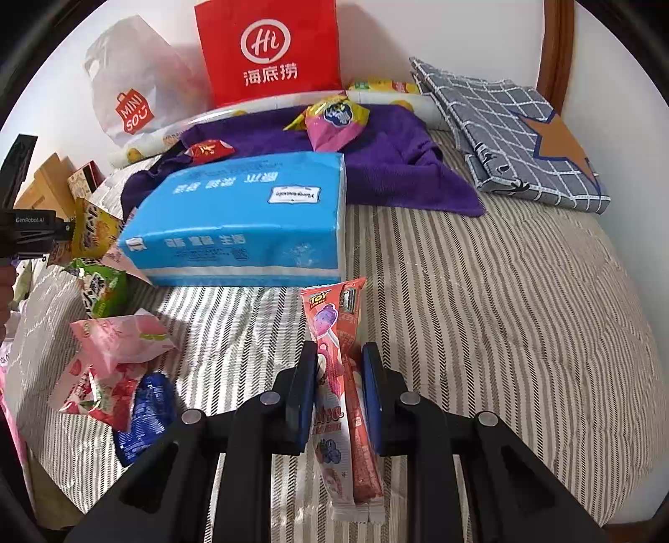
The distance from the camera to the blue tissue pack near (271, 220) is 12 cm.
